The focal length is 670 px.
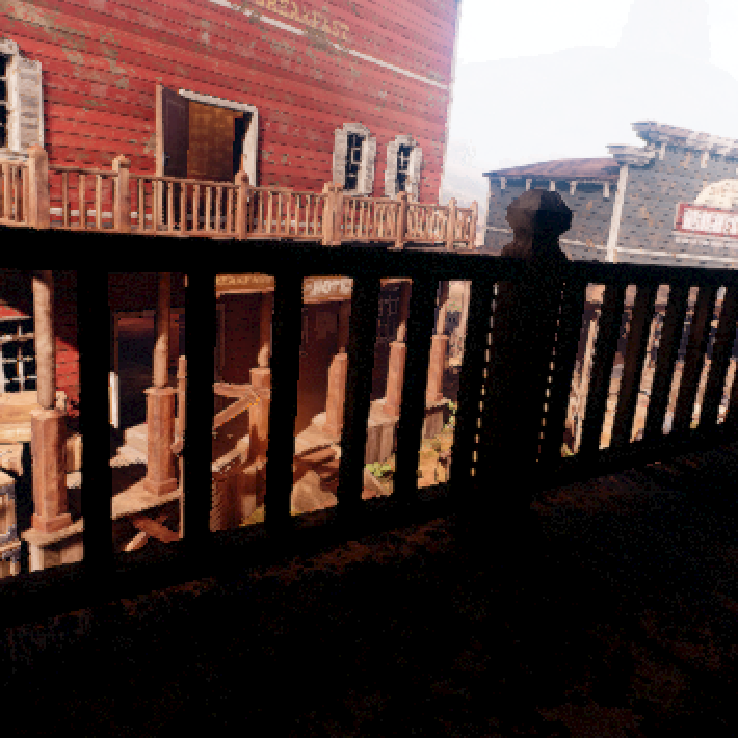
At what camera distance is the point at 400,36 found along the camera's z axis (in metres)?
16.9

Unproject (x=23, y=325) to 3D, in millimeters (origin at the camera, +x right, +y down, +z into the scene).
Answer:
(-5537, -726, 11996)

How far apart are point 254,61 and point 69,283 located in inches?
226

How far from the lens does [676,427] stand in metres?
2.61

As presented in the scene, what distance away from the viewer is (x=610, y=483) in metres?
2.70

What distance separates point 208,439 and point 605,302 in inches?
54.4

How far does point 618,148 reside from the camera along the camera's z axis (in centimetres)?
1905

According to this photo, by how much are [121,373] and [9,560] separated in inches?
314

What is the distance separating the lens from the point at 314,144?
1560 centimetres

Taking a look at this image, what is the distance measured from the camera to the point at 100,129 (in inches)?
471

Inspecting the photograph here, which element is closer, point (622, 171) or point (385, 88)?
point (385, 88)

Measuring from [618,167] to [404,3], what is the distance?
8721 mm

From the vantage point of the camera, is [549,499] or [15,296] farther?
[15,296]

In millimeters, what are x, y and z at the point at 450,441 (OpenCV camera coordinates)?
(2126, 1846, 16842)

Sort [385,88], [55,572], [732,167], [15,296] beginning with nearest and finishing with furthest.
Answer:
1. [55,572]
2. [15,296]
3. [385,88]
4. [732,167]

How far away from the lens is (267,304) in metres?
11.9

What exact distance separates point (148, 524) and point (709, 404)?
9796mm

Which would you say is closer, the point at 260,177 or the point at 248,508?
the point at 248,508

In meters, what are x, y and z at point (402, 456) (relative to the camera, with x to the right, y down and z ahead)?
(0.10, 0.25, 1.89)

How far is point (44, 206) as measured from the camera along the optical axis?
842 centimetres

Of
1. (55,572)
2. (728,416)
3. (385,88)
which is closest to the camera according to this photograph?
(55,572)

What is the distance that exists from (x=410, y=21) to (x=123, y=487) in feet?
43.4

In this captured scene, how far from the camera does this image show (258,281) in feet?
36.1
